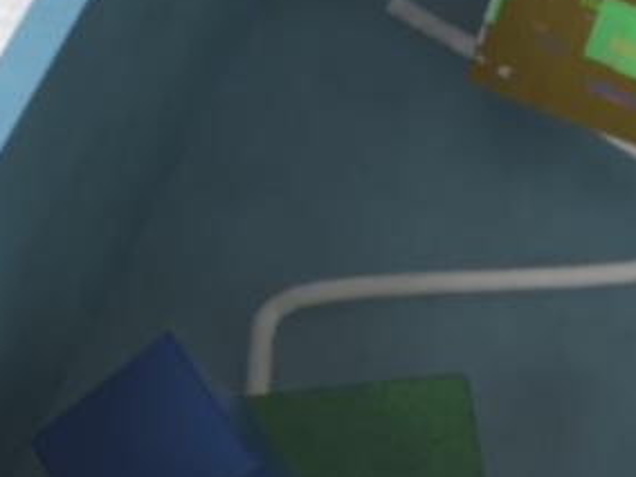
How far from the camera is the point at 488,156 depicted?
70.5 cm

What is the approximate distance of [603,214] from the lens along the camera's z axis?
27.48 inches

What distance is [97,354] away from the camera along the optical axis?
665 millimetres

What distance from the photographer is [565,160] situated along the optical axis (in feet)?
2.316
